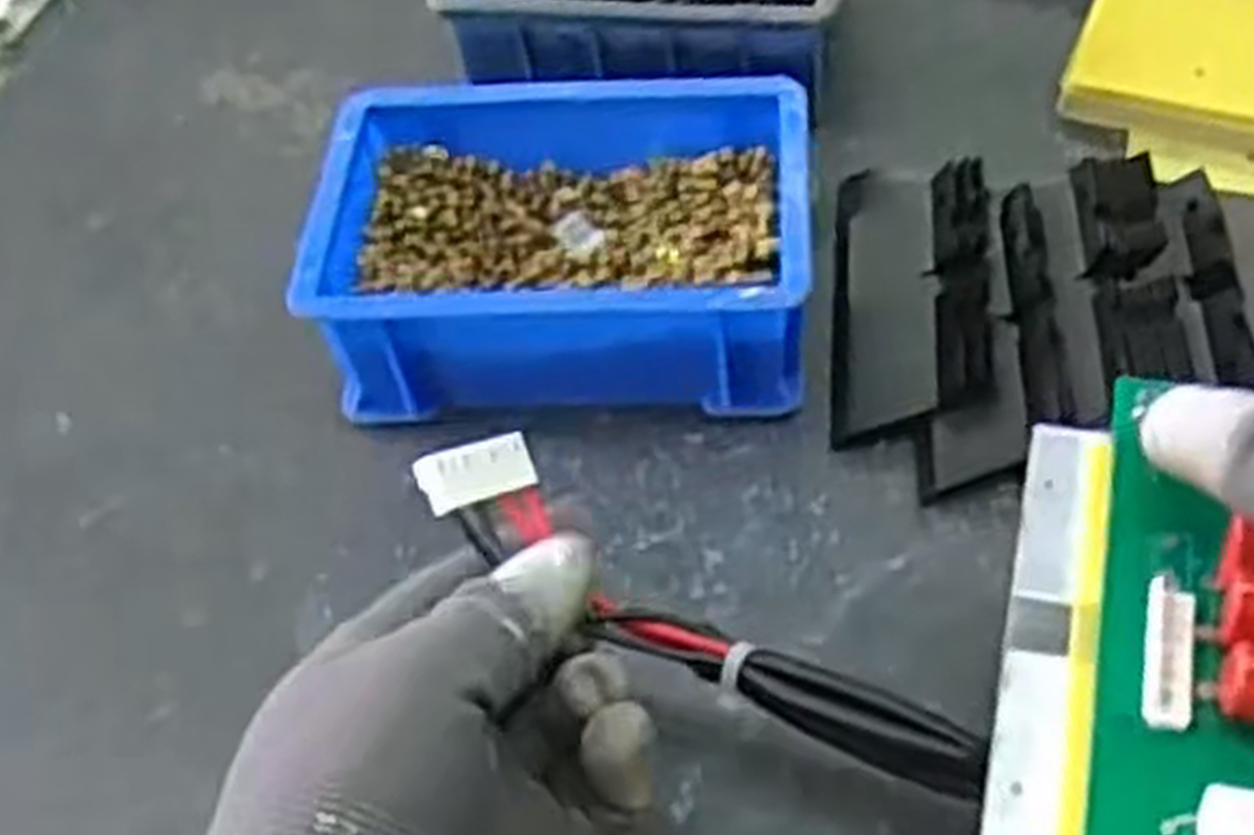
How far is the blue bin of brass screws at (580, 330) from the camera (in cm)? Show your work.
Endpoints: (292, 264), (812, 250)
True size ≈ 16.3 cm
Apparent size = √((812 − 292)² + (264 − 250)²) = 520 px
Focal length ≈ 1470 px
Distance = focal length × true size ÷ apparent size = 1470 × 16.3 ÷ 520 = 46.1 cm
